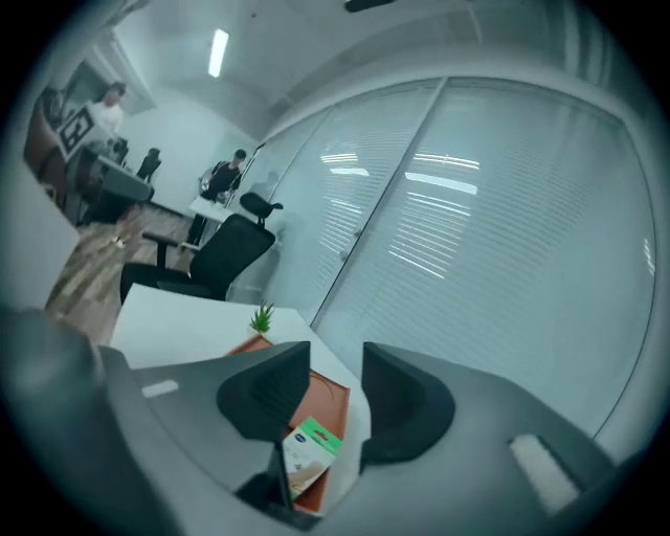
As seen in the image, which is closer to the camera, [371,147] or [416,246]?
[416,246]

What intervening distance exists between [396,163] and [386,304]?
0.544 m

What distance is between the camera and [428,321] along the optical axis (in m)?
0.372

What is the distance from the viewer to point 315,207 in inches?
32.71

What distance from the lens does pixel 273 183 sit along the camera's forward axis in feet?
4.411

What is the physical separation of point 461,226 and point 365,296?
36.0 cm

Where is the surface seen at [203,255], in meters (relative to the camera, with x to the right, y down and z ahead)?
(-0.930, -0.065, 0.915)

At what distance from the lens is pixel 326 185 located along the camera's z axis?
2.697ft

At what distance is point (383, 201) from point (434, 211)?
197 millimetres

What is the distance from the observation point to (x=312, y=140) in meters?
1.118

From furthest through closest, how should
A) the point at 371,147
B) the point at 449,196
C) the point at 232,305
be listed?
the point at 371,147 > the point at 232,305 > the point at 449,196

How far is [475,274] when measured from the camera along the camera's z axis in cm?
32.2

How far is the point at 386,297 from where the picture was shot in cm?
46.9

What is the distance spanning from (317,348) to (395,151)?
2.806 ft

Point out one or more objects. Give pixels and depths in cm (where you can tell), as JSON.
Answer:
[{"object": "orange box", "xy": [327, 400], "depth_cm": 27.1}, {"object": "bandage box", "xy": [312, 450]}]

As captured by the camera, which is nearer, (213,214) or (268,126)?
(213,214)

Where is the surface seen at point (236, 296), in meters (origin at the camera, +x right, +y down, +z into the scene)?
(-0.915, 0.288, 1.287)

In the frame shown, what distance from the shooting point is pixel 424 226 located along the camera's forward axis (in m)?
0.440
